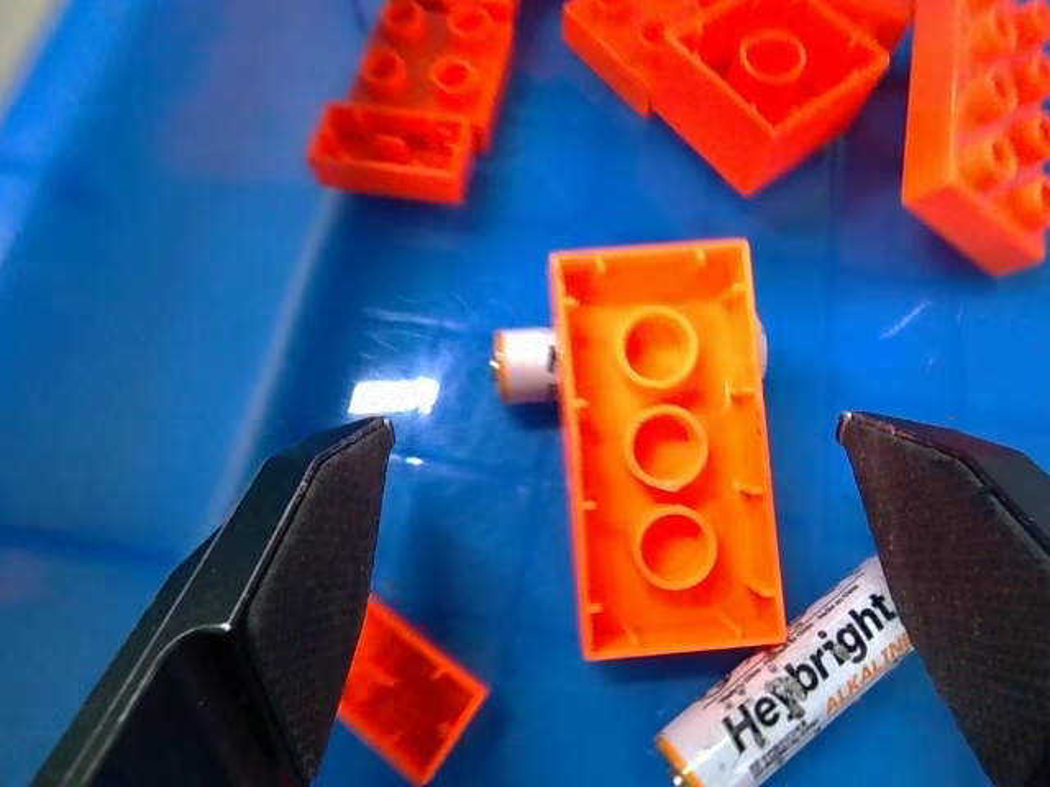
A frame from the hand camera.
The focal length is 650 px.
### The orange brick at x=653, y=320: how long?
In the real world, the longest dimension of the orange brick at x=653, y=320 is about 2.5 in.

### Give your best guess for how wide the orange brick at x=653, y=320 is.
To fit around the orange brick at x=653, y=320, the fingers should spread 1.2 in.

